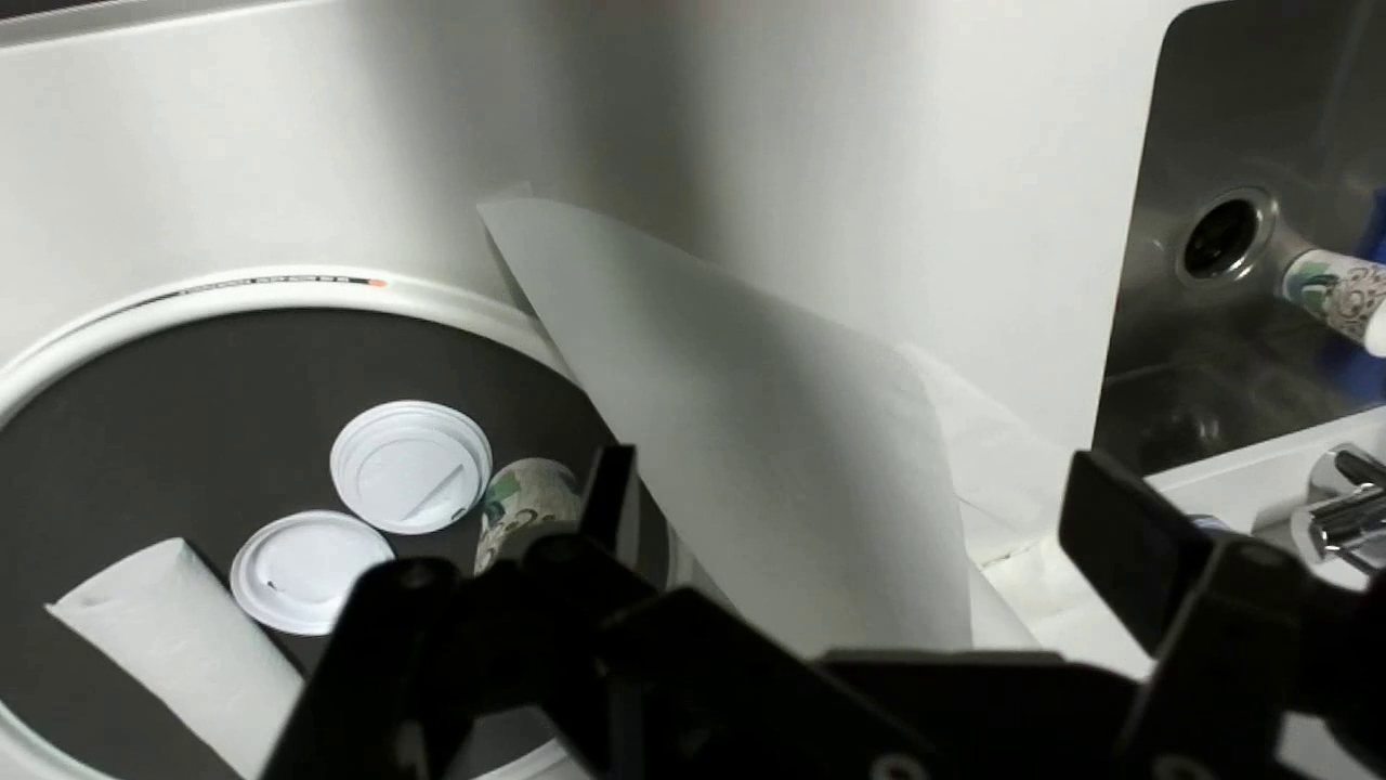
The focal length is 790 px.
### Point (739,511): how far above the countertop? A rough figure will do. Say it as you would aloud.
Six inches.

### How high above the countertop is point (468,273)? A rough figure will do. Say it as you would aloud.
Zero inches.

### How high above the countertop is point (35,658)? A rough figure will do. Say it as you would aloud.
One inch.

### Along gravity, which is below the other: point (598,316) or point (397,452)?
Point (397,452).

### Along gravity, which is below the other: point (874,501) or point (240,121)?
Point (240,121).

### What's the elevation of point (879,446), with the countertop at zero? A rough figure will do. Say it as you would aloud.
Six inches.

